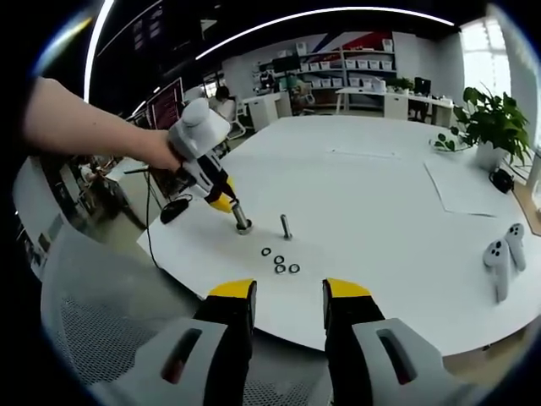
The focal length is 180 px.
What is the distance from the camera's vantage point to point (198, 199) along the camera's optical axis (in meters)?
0.533

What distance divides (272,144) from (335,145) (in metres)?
0.282

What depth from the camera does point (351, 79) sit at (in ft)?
12.385

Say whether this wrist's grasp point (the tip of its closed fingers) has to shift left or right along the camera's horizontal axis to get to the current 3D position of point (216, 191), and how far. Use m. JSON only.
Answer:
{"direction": "left", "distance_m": 0.121}

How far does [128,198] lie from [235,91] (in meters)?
5.153

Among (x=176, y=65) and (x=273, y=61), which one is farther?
(x=176, y=65)

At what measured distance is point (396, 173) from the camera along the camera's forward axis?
1.424ft

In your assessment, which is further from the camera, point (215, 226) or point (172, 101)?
point (172, 101)

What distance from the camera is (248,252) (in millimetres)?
333

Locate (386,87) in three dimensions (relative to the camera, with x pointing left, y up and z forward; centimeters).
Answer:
(-185.2, 203.1, 228.7)

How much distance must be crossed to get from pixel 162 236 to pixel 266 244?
12.72 inches

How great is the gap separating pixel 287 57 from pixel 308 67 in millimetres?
1618

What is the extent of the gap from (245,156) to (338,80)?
484.5 centimetres

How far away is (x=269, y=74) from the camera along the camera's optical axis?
3762 millimetres

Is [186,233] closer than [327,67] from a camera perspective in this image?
Yes

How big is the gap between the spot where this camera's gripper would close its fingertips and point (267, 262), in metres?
0.192

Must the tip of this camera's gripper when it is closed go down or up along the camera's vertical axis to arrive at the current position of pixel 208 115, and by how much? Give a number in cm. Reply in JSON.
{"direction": "up", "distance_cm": 16.3}

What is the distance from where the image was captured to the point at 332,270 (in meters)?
0.270

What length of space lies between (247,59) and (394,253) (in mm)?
6197

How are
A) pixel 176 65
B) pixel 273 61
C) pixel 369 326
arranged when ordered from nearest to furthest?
1. pixel 369 326
2. pixel 273 61
3. pixel 176 65

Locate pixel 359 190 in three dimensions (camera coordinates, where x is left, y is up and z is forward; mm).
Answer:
(-190, 27, 410)

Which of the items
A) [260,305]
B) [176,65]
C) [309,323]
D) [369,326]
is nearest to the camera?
[369,326]

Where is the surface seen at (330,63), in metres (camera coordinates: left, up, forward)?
(-1.342, 3.821, 3.725)

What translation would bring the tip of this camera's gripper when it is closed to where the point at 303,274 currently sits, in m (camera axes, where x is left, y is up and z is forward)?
(-0.023, -0.064, 0.149)

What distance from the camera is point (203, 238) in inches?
15.27

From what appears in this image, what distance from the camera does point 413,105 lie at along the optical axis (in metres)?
2.613

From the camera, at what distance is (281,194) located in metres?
0.457
